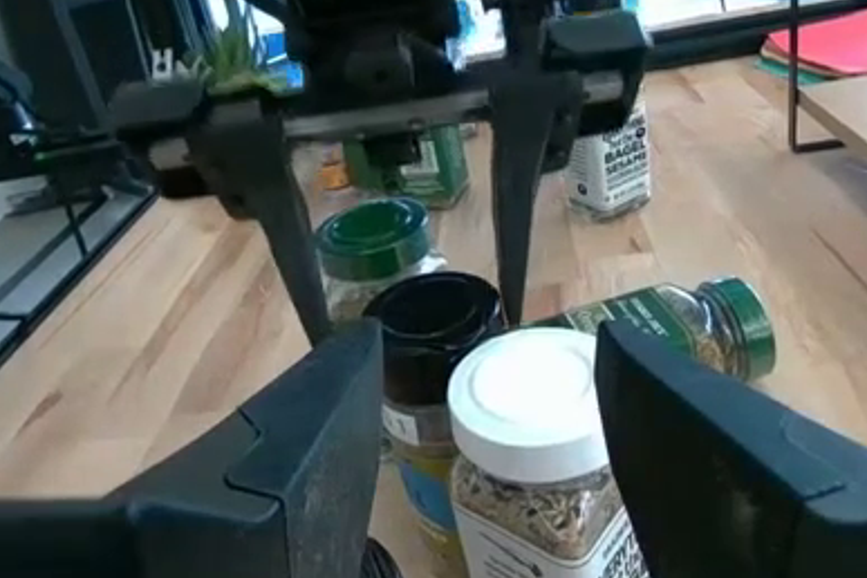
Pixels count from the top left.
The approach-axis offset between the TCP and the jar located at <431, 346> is 8.6 cm.
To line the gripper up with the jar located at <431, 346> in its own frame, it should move 0.9 cm left and 4.9 cm down.
